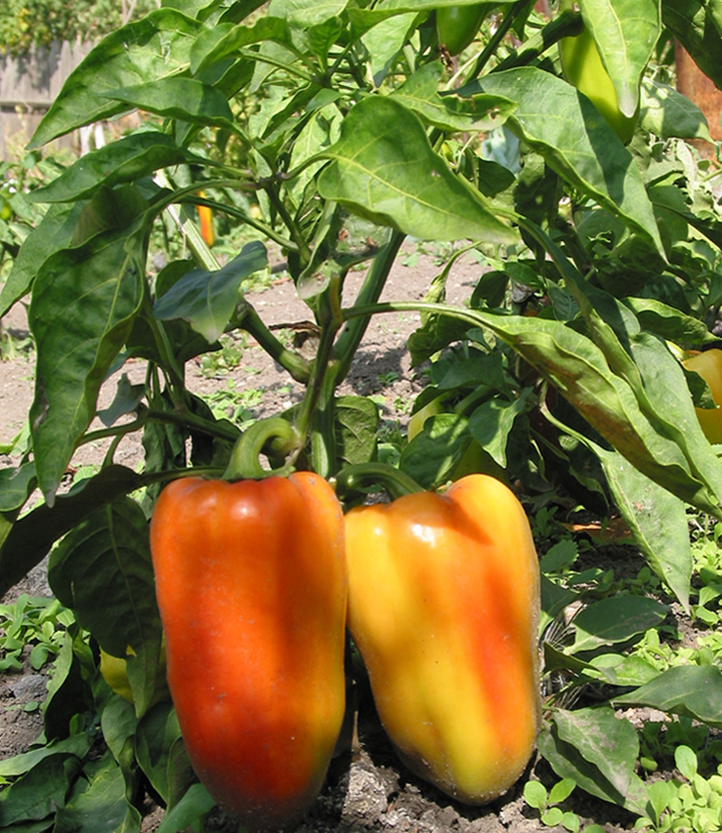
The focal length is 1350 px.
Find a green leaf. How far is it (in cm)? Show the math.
Pixel: (80, 338)
Opposite edges: (46, 501), (110, 232)
Apparent size = sqrt((110 - 46)^2 + (501 - 232)^2) = 277 px
Physical size: about 9.7 cm
Distance from the camera = focal length * physical size / apparent size = 1350 * 9.7 / 277 = 47.3 cm
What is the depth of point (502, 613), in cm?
53.9
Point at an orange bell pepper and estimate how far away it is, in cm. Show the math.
Pixel: (451, 631)
Opposite edges: (430, 493), (475, 802)
Apparent size = sqrt((475 - 430)^2 + (802 - 493)^2) = 312 px
Physical size: about 12.5 cm
Distance from the camera = focal length * physical size / apparent size = 1350 * 12.5 / 312 = 54.1 cm
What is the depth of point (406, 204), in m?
0.446
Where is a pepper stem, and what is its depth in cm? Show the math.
Pixel: (376, 479)
Opposite edges: (336, 477), (423, 489)
Apparent size = sqrt((423 - 336)^2 + (489 - 477)^2) = 88 px
Physical size: about 3.7 cm
Distance from the camera = focal length * physical size / apparent size = 1350 * 3.7 / 88 = 56.8 cm
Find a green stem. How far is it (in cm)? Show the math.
Pixel: (367, 297)
Opposite edges: (336, 383), (397, 231)
Apparent size = sqrt((397 - 336)^2 + (383 - 231)^2) = 164 px
Physical size: about 7.3 cm
Distance from the camera = focal length * physical size / apparent size = 1350 * 7.3 / 164 = 60.1 cm
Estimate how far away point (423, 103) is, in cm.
48.0
